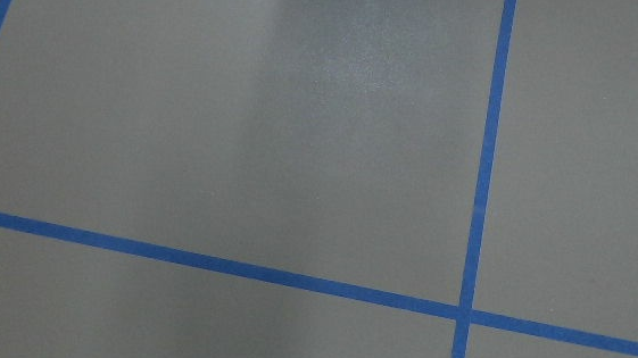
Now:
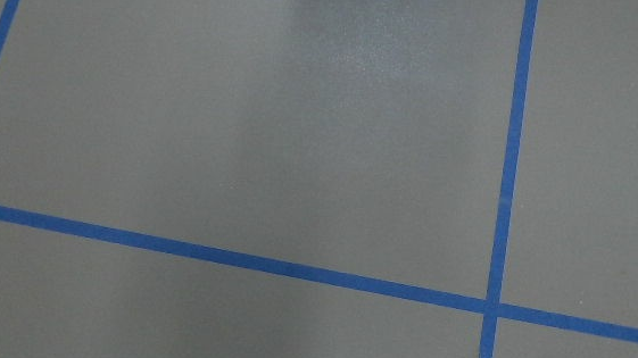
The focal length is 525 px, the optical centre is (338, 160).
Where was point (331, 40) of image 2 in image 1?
[312, 51]
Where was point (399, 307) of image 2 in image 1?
[374, 312]
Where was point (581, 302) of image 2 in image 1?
[552, 310]
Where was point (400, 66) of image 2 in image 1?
[379, 77]
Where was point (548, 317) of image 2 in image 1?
[519, 324]
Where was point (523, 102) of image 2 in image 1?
[498, 114]
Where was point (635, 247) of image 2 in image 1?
[604, 256]
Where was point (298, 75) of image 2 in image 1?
[279, 85]
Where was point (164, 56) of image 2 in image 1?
[148, 64]
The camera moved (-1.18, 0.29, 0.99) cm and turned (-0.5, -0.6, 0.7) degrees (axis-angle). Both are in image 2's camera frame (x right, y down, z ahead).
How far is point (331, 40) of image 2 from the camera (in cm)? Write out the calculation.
Match in image 1: (312, 51)
Lens distortion: small
With the camera's turn undone = (312, 51) rotated by (0.5, 0.6, -0.7) degrees = (316, 47)
Disparity in x = 316 − 331 = -15 px
Pixels from centre = 316 − 338 = -22 px
Depth = (focal length × move right − pixels from centre × move ahead) / disparity = (525 × (-1.18) − (-22) × 0.99) / (-15) = (-619.5 − (-21.78)) / (-15) = -597.72 / (-15) = 39.8 cm
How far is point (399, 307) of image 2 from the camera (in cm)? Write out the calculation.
Match in image 1: (374, 312)
Lens distortion: small
With the camera's turn undone = (374, 312) rotated by (0.5, 0.6, -0.7) degrees = (381, 307)
Disparity in x = 381 − 399 = -18 px
Pixels from centre = 381 − 338 = 43 px
Depth = (focal length × move right − pixels from centre × move ahead) / disparity = (525 × (-1.18) − 43 × 0.99) / (-18) = (-619.5 − 42.57) / (-18) = -662.07 / (-18) = 36.8 cm
